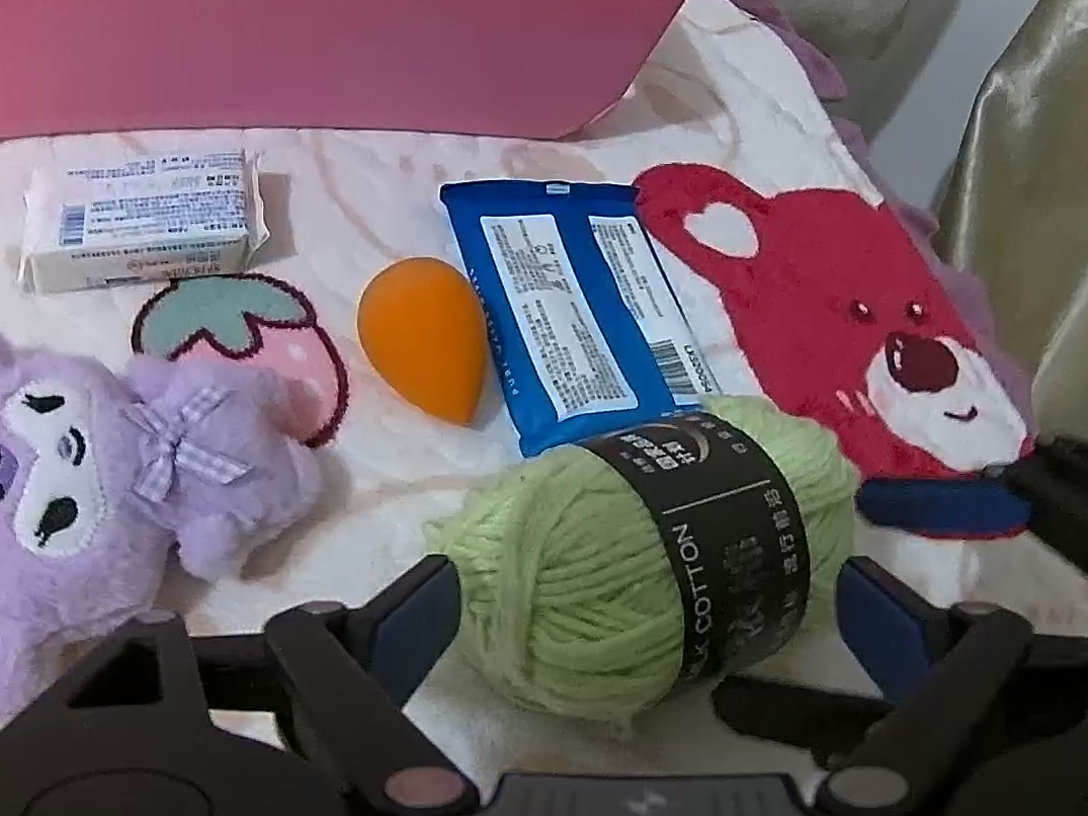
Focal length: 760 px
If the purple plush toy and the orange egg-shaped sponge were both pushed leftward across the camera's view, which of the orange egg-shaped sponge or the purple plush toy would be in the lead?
The purple plush toy.

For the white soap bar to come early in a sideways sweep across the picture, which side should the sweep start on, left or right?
Left.

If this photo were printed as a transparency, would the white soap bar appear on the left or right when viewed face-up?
Left.

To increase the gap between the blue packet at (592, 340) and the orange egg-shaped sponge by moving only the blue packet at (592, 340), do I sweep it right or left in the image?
Right.

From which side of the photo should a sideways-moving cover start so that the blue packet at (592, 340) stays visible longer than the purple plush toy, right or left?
Left.

